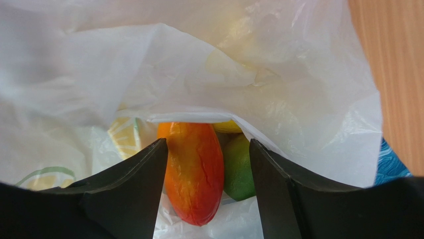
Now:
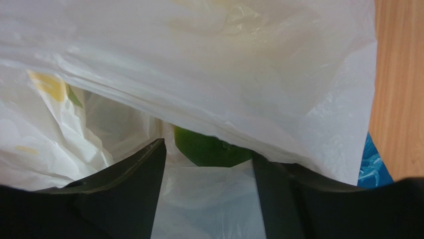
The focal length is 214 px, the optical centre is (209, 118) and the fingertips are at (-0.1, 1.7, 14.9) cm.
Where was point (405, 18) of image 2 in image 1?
[404, 51]
